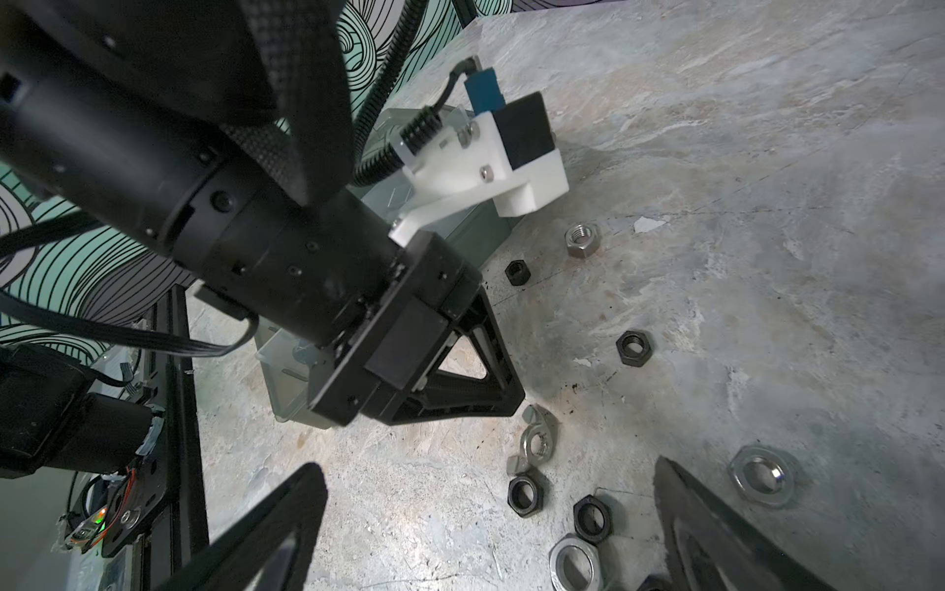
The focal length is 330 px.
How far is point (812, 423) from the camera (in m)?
0.156
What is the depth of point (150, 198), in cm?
9.3
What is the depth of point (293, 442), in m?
0.281
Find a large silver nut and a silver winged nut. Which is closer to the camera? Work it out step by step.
Large silver nut: pixel (762, 473), depth ≈ 15.0 cm
Silver winged nut: pixel (537, 435), depth ≈ 19.5 cm
Compare the depths: 15.0 < 19.5
Closer to the camera: large silver nut
